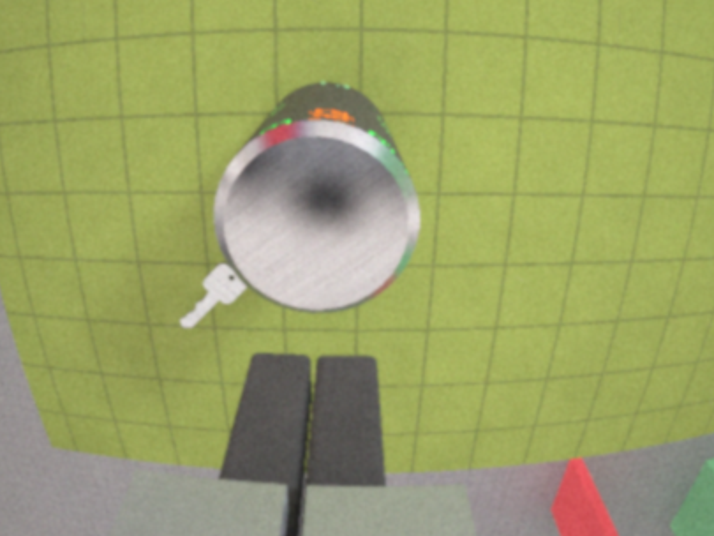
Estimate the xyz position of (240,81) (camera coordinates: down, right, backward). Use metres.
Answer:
(-0.095, -0.060, -0.259)

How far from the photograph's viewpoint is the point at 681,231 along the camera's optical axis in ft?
0.998

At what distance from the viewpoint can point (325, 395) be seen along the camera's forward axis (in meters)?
0.104

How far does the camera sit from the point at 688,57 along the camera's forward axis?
256 millimetres

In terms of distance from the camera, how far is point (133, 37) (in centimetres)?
24.6

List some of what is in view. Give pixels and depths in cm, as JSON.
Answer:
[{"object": "key", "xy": [215, 291], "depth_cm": 30.8}, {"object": "can", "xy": [318, 203], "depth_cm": 16.2}]

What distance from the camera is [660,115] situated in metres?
0.271

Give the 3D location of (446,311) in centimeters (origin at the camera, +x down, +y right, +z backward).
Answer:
(2.7, 5.4, -32.1)

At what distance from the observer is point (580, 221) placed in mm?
299

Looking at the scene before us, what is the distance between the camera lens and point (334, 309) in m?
0.179

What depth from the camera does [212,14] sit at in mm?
243
